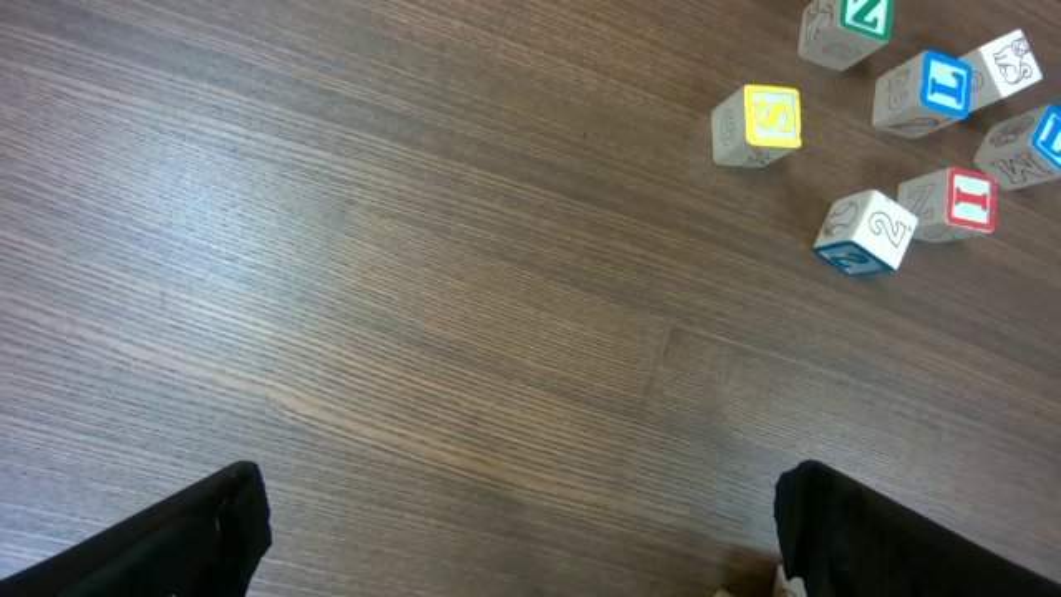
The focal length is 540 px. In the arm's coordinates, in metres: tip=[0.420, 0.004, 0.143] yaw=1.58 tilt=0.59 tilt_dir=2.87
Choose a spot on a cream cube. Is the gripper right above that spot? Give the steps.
Cream cube: pixel (867, 229)
Spot straight below the gripper: (468, 408)
Gap right in the image ≈ 0.190 m
Gap up in the image ≈ 0.086 m
Image right, in the arm's axes = (cos(yaw), sin(yaw)) = (cos(1.58), sin(1.58)) = (-0.009, 1.000)
Image up, in the arm's axes = (-sin(yaw), cos(yaw)) = (-1.000, -0.009)
Move = gap right × image right + gap up × image up = 0.190 × (-0.009, 1.000) + 0.086 × (-1.000, -0.009) = (-0.088, 0.189) m
Target = tip + move = (0.420, 0.004) + (-0.088, 0.189) = (0.332, 0.193) m
Distance to move = √((-0.088)² + 0.189²) = 0.208 m
Lined up (within 0.02 m)? 0.208 ≥ 0.02, so no
